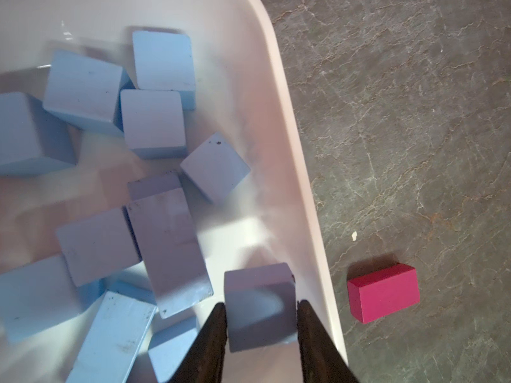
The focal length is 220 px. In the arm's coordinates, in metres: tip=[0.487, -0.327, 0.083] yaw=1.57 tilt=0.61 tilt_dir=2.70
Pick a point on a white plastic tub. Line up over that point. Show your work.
White plastic tub: at (289, 132)
Where the gripper would land: (262, 311)
Gap right in the picture ≈ 0.013 m
Gap up in the picture ≈ 0.077 m
Picture right, in the arm's axes = (cos(yaw), sin(yaw)) = (cos(1.57), sin(1.57)) = (0.001, 1.000)
Picture up, in the arm's axes = (-sin(yaw), cos(yaw)) = (-1.000, 0.001)
Move = gap right × picture right + gap up × picture up = 0.013 × (0.001, 1.000) + 0.077 × (-1.000, 0.001) = (-0.077, 0.013) m
New position = tip + move = (0.487, -0.327) + (-0.077, 0.013) = (0.410, -0.314) m
Length of the move = √((-0.077)² + 0.013²) = 0.078 m
Lined up before the move (within 0.02 m)? 0.078 ≥ 0.02, so no
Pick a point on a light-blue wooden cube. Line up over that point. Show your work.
Light-blue wooden cube: at (256, 285)
Where the gripper would land: (262, 311)
Gap right in the picture ≈ -0.005 m
Gap up in the picture ≈ 0.014 m
Picture right, in the arm's axes = (cos(yaw), sin(yaw)) = (cos(1.57), sin(1.57)) = (0.001, 1.000)
Picture up, in the arm's axes = (-sin(yaw), cos(yaw)) = (-1.000, 0.001)
Move = gap right × picture right + gap up × picture up = -0.005 × (0.001, 1.000) + 0.014 × (-1.000, 0.001) = (-0.014, -0.005) m
New position = tip + move = (0.487, -0.327) + (-0.014, -0.005) = (0.473, -0.332) m
Length of the move = √((-0.014)² + (-0.005)²) = 0.015 m
Lined up before the move (within 0.02 m)? 0.015 < 0.02, so yes
